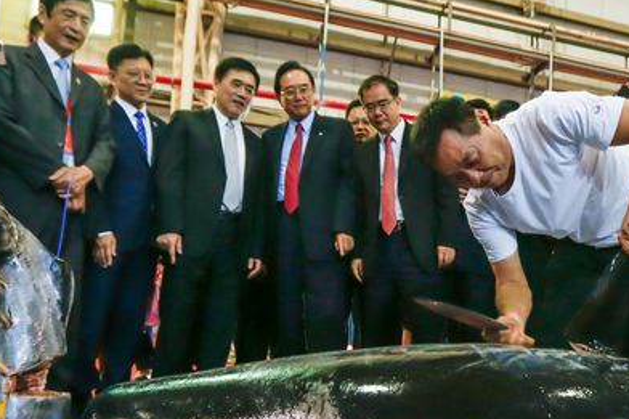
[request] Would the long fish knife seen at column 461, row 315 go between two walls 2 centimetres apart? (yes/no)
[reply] No.
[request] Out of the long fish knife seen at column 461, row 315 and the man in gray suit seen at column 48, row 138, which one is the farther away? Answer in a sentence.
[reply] In terms of distance to the camera, between the long fish knife seen at column 461, row 315 and the man in gray suit seen at column 48, row 138 the larger belongs to the man in gray suit.
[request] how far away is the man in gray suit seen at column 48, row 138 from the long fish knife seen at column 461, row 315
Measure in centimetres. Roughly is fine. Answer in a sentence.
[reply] The distance of the long fish knife seen at column 461, row 315 from the man in gray suit seen at column 48, row 138 is about 264 centimetres.
